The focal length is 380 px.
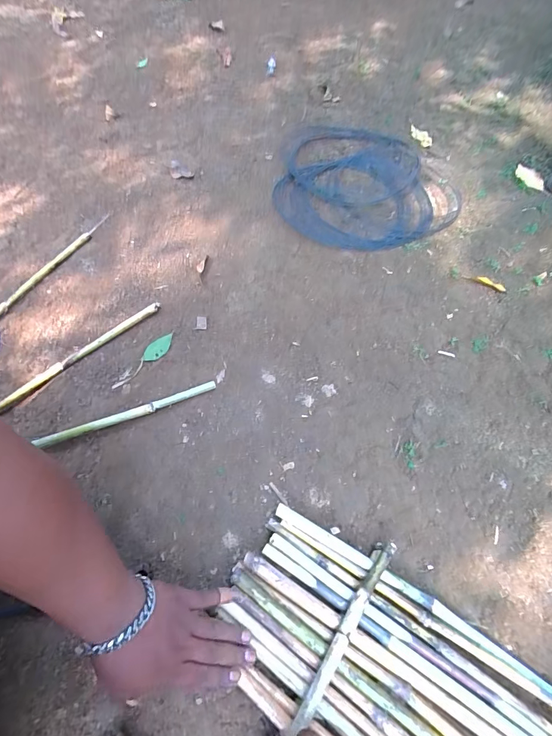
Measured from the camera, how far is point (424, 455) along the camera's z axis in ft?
1.974

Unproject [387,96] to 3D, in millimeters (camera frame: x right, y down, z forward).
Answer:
(335, -818, 1134)

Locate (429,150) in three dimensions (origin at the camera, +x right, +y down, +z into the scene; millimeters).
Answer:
(420, -596, 1029)

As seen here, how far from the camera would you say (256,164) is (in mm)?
981

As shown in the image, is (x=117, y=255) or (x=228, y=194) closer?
(x=117, y=255)

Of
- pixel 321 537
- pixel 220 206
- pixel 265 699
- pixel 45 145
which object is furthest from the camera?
pixel 45 145

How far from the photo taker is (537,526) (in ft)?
1.856

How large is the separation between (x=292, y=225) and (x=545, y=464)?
672 mm

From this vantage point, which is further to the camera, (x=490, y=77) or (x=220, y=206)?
(x=490, y=77)

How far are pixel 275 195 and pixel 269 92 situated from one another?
1.609ft

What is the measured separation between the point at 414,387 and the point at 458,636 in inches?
13.99

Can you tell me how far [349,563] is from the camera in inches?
19.45

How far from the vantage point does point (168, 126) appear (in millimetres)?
1039

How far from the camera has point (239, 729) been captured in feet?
1.435

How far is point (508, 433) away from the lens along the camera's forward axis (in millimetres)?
630

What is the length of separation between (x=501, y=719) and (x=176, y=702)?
1.253 ft

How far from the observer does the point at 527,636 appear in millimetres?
494

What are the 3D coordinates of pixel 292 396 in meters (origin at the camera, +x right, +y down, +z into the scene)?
(0.029, 0.049, 0.648)

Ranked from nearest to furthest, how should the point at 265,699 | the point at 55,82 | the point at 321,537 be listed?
the point at 265,699 → the point at 321,537 → the point at 55,82

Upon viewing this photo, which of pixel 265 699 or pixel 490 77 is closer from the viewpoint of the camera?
pixel 265 699

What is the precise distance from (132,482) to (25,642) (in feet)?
0.709

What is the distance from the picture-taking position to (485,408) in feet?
2.128

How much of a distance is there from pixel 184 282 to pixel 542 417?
703 mm
